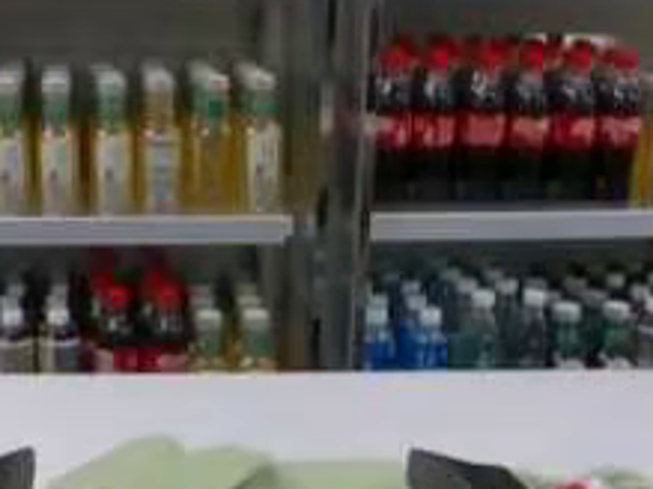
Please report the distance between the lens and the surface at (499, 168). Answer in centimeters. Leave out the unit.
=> 152.9
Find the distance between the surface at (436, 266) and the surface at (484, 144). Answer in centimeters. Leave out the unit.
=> 28.2
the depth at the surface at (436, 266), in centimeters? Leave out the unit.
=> 170.8
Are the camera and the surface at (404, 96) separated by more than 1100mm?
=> yep
